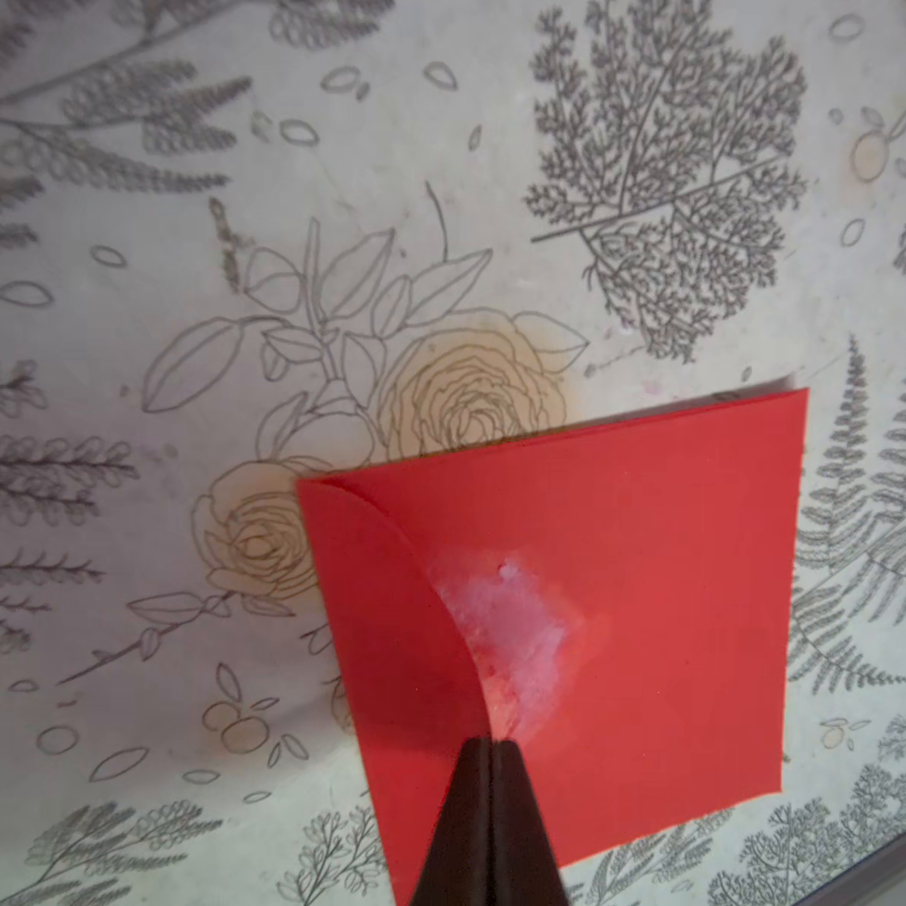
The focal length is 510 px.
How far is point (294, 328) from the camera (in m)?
0.087
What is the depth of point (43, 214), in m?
0.074
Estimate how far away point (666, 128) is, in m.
0.093
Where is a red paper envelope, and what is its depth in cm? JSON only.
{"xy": [559, 580], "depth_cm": 10.8}
